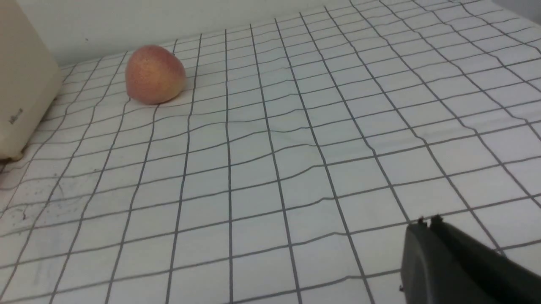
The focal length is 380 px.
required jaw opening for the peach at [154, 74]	0.08 m
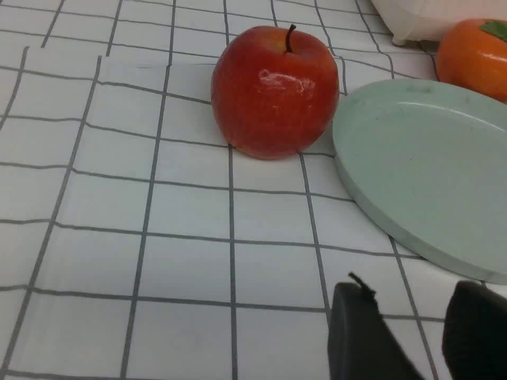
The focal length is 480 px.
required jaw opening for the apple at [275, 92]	0.08 m
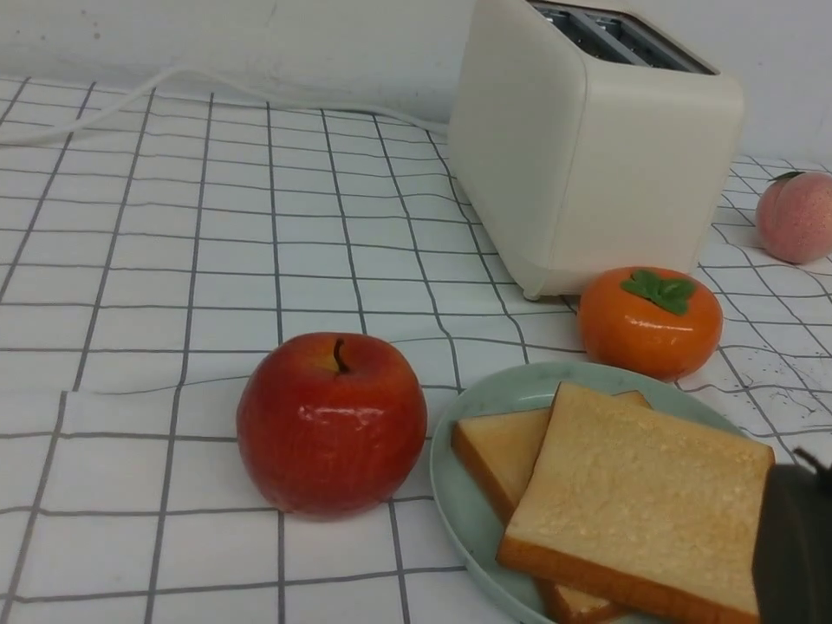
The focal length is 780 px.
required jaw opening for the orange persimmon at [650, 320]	0.09 m
